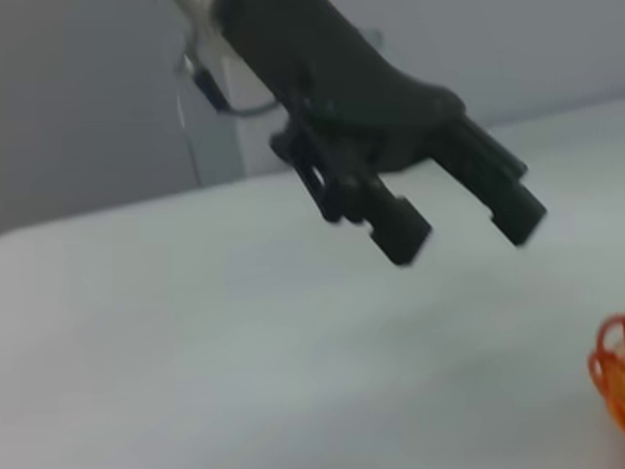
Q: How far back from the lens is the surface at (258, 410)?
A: 51.9 cm
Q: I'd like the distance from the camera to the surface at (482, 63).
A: 87.8 cm
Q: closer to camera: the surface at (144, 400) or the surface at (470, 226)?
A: the surface at (144, 400)
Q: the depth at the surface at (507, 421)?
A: 46.9 cm
